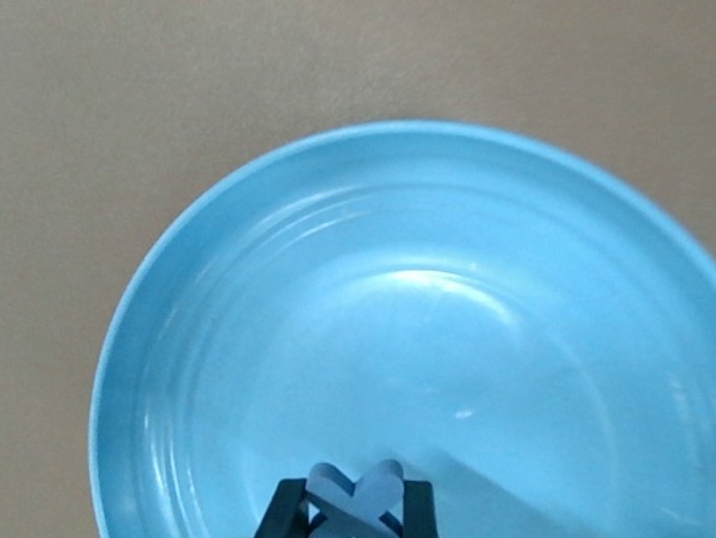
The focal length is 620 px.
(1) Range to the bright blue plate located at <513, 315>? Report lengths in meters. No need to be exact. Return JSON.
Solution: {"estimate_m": 0.17}
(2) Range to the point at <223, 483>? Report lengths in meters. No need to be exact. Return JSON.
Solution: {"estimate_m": 0.20}
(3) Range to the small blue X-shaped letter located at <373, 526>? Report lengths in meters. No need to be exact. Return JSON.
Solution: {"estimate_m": 0.15}
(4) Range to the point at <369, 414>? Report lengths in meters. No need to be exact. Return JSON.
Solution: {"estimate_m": 0.18}
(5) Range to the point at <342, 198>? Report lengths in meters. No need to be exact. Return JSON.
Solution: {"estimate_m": 0.18}
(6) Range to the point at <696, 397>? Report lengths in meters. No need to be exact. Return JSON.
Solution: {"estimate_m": 0.15}
